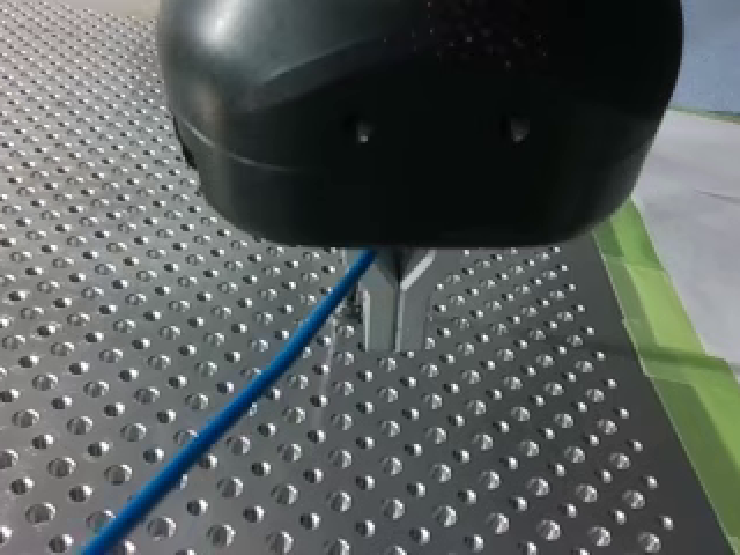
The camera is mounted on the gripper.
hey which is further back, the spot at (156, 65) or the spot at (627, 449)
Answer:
The spot at (156, 65).
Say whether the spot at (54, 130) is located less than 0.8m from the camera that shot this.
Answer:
Yes.
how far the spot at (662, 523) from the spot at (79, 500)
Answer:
0.222m.
